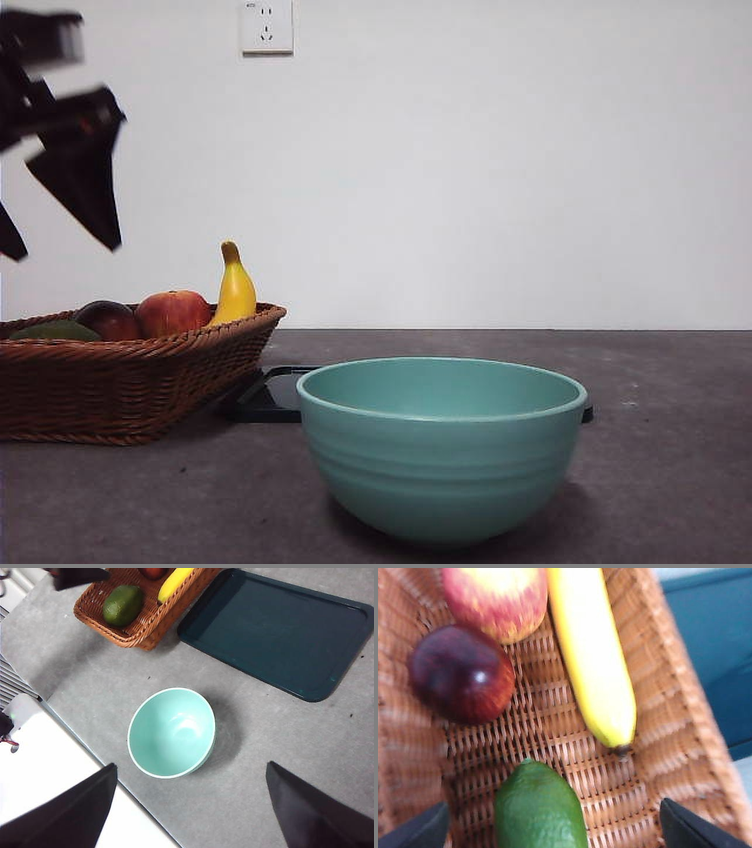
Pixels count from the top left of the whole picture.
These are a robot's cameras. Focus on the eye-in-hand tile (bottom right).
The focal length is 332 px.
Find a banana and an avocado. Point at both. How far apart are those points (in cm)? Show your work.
Banana: at (593, 648), depth ≈ 22.1 cm
Avocado: at (541, 836), depth ≈ 17.4 cm
Offset in the image plane ≈ 11.5 cm
Depth offset = 22.1 − 17.4 = 4.7 cm
Total distance = √(offset in the image plane² + depth offset²) = √(11.5² + 4.7²) = 12.4 cm
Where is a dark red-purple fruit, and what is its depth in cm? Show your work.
Pixel: (462, 673)
Edges: (438, 712), (487, 635)
Size in pixels = √((487 − 438)² + (712 − 635)²) = 91 px
Real size ≈ 5.6 cm
Distance = focal length × real size ÷ size in pixels = 332 × 5.6 ÷ 91 = 20.4 cm
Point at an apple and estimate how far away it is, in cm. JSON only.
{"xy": [494, 589], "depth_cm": 20.2}
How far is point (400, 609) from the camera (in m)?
0.237
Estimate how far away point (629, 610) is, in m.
0.237
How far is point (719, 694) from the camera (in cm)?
27.0
